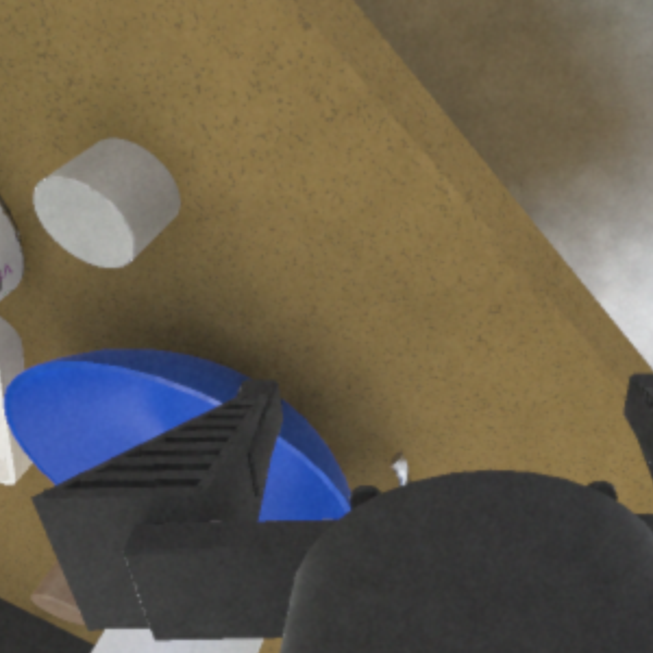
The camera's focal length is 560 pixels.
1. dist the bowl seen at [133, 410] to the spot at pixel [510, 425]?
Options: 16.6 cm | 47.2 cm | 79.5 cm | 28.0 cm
16.6 cm
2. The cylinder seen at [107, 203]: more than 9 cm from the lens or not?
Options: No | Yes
Yes
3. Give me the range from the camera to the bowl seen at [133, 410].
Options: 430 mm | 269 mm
269 mm
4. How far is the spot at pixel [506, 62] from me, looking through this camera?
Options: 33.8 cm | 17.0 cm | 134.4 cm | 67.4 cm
67.4 cm
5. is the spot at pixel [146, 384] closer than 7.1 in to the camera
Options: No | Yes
No
